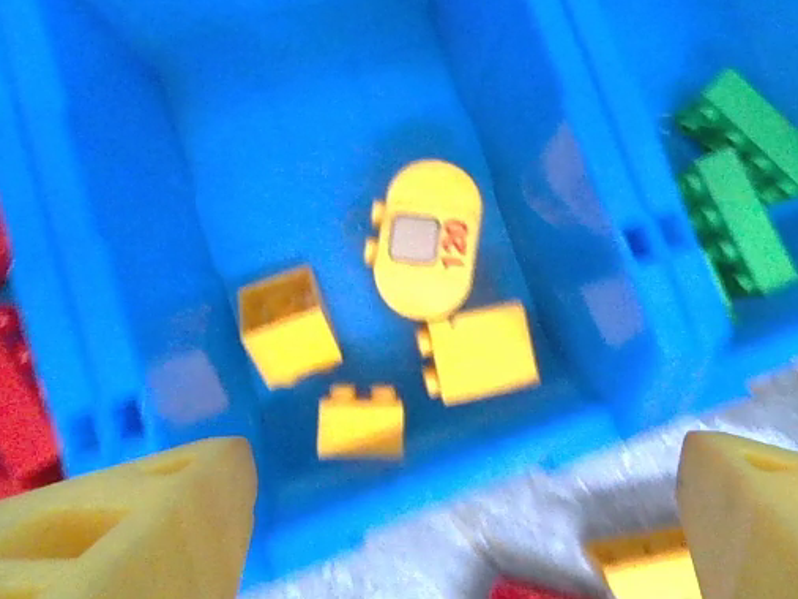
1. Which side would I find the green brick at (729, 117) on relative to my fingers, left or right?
right
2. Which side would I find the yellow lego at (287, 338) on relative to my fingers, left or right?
left
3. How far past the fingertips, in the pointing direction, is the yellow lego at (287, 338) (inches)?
5.1in
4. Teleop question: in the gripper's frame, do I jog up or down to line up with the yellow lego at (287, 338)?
down
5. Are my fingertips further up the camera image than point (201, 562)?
yes
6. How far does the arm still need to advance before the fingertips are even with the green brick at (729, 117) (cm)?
19.8cm
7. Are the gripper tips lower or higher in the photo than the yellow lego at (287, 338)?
lower
